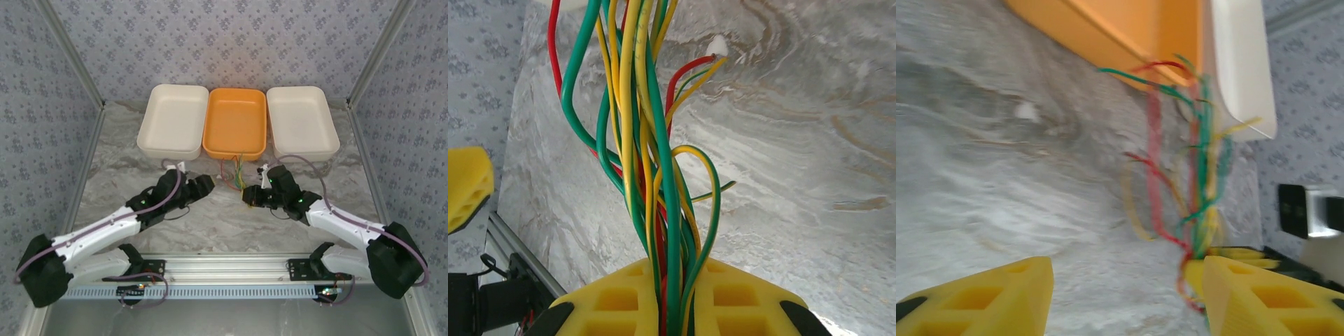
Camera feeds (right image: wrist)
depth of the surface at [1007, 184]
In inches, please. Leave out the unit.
8.6

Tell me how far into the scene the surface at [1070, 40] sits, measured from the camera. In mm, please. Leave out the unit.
251

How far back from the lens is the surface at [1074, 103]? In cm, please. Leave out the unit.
27.6

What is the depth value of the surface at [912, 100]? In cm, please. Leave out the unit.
17.8

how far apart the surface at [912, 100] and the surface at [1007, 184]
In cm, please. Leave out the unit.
8.4

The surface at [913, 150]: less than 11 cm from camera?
no

